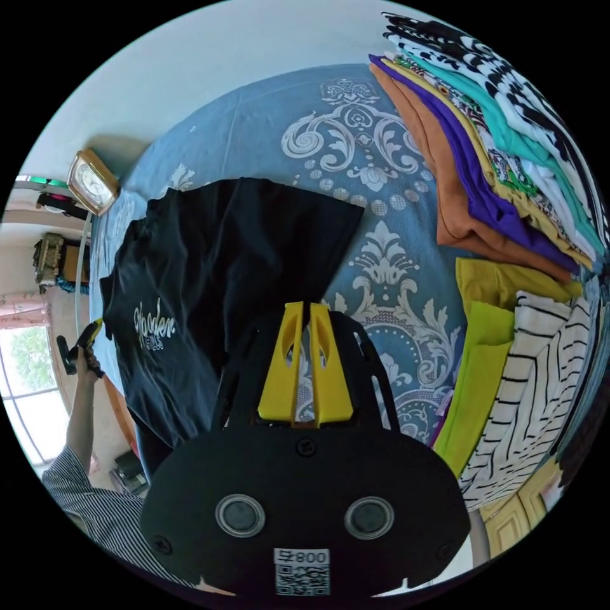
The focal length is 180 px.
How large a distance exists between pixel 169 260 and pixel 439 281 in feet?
1.602

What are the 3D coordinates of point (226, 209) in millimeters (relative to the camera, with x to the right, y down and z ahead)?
(-142, -176, 266)

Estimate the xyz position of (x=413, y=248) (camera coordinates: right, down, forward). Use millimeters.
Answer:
(134, -78, 196)

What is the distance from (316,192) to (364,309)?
0.588 ft

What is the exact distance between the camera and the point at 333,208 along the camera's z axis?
219mm

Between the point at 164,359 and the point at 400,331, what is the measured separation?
477 millimetres

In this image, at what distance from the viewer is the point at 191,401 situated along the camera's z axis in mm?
307

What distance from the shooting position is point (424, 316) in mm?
196

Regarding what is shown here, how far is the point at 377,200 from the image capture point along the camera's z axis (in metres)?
0.204

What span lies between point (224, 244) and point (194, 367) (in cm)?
23.8

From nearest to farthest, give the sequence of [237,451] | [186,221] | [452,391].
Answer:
1. [237,451]
2. [452,391]
3. [186,221]

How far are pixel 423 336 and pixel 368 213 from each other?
174 millimetres

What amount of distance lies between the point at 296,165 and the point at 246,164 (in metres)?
0.108

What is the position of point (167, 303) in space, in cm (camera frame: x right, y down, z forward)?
(-29.6, -1.4, 30.9)

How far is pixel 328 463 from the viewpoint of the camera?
40 millimetres

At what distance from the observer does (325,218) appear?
22.2 cm

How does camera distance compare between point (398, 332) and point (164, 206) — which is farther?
point (164, 206)

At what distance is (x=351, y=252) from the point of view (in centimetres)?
21.8

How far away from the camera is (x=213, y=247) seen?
0.895 ft

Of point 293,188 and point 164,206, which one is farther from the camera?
point 164,206

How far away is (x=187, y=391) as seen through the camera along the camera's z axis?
0.311m

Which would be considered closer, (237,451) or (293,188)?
(237,451)

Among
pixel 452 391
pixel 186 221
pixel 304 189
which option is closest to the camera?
pixel 452 391
